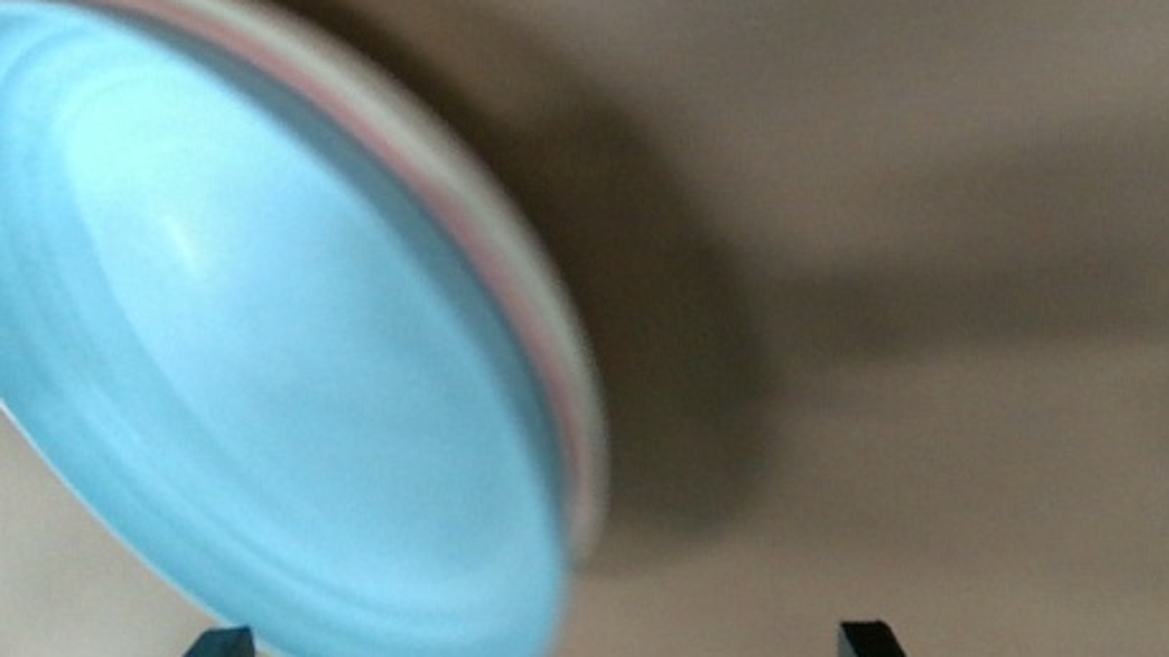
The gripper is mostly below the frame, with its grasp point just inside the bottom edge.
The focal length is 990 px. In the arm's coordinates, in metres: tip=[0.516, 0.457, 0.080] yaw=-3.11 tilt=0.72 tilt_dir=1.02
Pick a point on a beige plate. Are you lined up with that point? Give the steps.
Beige plate: at (589, 441)
Going straight down, the gripper lands at: (719, 342)
Error right in the image ≈ -0.021 m
Error up in the image ≈ -0.018 m
Image right, in the arm's axes = (cos(yaw), sin(yaw)) = (cos(-3.11), sin(-3.11)) = (-1.000, -0.032)
Image up, in the arm's axes = (-sin(yaw), cos(yaw)) = (0.032, -1.000)
Move = error right × image right + error up × image up = -0.021 × (-1.000, -0.032) + (-0.018) × (0.032, -1.000) = (0.020, 0.019) m
Target = tip + move = (0.516, 0.457) + (0.020, 0.019) = (0.536, 0.476) m
Length of the move = √(0.020² + 0.019²) = 0.028 m
Lined up (within 0.02 m)? 0.028 ≥ 0.02, so no
